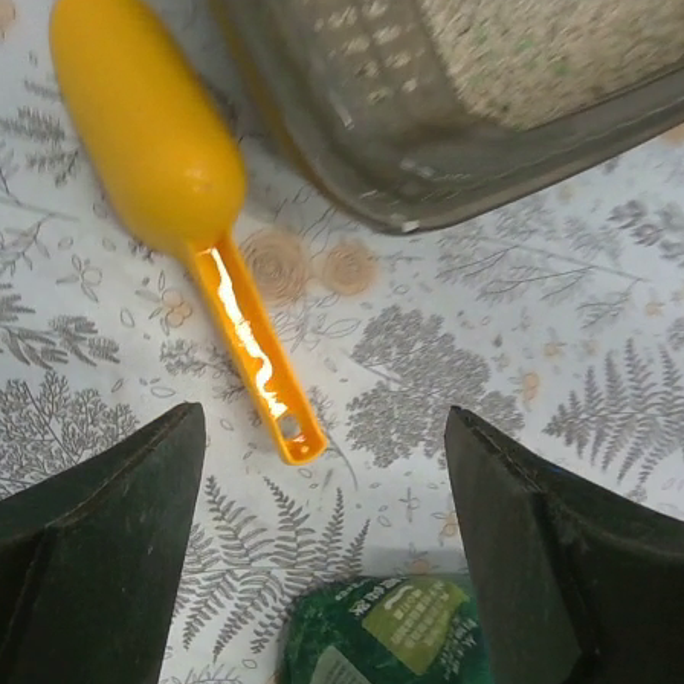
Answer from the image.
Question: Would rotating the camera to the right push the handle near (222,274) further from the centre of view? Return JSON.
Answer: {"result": "yes"}

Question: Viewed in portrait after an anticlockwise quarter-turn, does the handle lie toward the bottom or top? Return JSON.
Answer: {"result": "bottom"}

